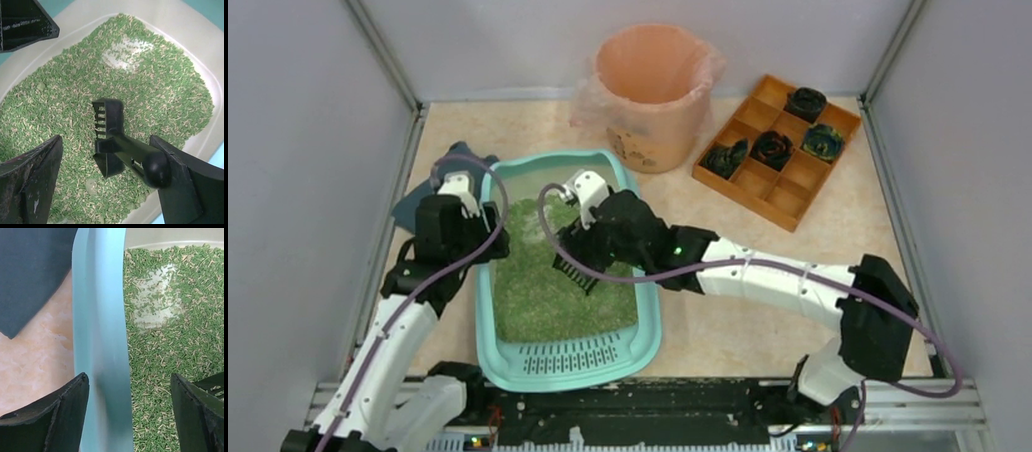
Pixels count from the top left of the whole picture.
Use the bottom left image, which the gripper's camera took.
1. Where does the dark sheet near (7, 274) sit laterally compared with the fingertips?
Left 0.150 m.
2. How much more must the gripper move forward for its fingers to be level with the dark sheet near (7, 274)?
0.146 m.
